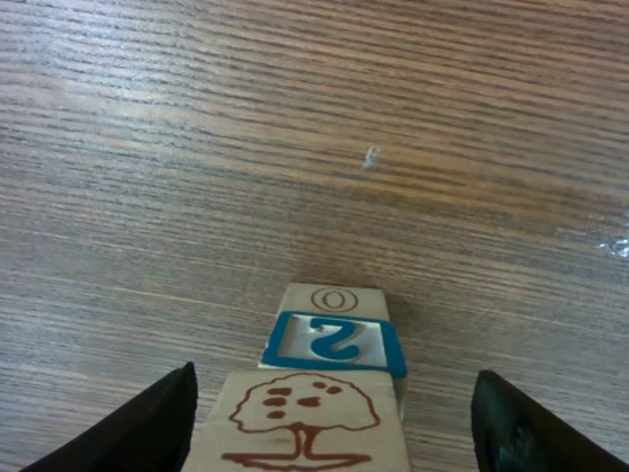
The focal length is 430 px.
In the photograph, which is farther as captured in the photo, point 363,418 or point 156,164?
point 156,164

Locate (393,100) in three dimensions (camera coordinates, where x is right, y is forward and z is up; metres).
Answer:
(0.024, 0.128, 0.041)

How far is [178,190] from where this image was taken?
138 mm

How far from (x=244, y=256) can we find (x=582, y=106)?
0.115m

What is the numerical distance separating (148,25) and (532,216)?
132mm

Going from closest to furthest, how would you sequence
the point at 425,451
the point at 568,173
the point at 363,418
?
the point at 363,418, the point at 568,173, the point at 425,451

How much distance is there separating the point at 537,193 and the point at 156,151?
12.1 centimetres

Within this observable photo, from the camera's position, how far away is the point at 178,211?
0.140 meters

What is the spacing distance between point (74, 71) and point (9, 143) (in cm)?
3.2

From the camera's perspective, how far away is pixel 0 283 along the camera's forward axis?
14.9 cm

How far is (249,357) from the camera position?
0.148 m

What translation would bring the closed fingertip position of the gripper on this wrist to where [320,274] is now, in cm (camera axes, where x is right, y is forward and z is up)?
(-0.2, 4.6, 2.2)

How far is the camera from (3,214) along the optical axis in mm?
144

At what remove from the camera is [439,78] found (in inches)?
4.93

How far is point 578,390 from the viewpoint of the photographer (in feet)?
0.466

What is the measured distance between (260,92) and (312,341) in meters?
0.078

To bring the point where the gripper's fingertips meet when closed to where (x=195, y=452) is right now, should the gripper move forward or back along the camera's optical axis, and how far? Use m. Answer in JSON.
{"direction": "back", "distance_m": 0.035}

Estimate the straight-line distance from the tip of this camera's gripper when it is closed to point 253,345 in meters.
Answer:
0.058

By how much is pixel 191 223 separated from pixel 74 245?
0.135 feet

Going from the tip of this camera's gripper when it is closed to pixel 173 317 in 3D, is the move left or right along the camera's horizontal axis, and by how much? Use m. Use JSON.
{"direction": "left", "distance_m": 0.052}

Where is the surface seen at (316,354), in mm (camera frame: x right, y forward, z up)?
(1, 89, -25)

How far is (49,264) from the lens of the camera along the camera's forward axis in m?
0.147

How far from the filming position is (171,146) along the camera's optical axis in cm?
13.6

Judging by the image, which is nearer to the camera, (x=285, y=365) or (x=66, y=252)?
(x=285, y=365)

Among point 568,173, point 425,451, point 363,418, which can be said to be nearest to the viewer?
point 363,418

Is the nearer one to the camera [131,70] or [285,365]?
[285,365]

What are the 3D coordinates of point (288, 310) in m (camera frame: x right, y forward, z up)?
(-0.007, 0.116, -0.020)
